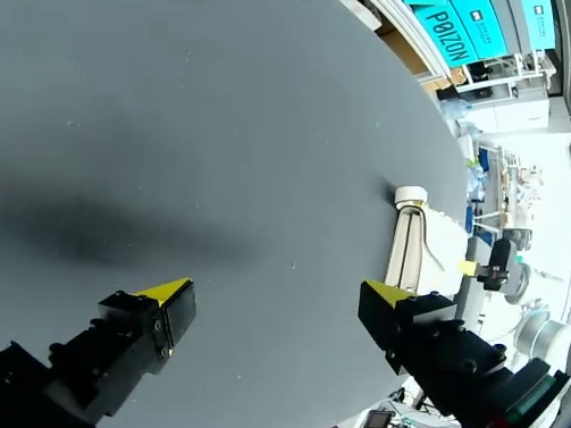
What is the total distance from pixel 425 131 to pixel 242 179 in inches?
16.11

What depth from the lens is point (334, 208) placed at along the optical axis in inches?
9.72

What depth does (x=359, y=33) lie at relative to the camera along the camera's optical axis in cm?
28.1

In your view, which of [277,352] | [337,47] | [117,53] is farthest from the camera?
[337,47]

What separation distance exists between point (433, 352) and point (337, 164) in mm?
216

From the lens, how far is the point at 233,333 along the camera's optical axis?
0.607 feet

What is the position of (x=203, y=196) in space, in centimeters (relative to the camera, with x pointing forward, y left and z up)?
(16.8, 6.0, 1.2)

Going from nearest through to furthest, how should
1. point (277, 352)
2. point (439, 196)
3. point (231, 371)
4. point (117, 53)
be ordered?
1. point (117, 53)
2. point (231, 371)
3. point (277, 352)
4. point (439, 196)

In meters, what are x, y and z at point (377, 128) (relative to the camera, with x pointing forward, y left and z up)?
(0.295, -0.126, 0.114)

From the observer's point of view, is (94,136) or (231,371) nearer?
(94,136)

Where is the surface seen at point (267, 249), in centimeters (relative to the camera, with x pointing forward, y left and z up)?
(20.2, 1.5, -3.0)

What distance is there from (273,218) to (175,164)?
0.301 feet

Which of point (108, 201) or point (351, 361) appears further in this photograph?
point (351, 361)

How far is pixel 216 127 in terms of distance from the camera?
0.17 m

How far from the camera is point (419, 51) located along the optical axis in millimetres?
638

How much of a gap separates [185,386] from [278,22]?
1.213 feet

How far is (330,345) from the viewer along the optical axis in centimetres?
25.9

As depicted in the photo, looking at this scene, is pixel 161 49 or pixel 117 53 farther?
pixel 161 49

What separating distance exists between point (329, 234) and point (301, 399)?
0.707ft

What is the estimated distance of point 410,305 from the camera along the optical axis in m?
0.08

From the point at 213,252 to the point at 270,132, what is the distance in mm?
111

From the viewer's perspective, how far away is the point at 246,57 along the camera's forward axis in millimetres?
180

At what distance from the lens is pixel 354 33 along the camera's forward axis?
0.27m
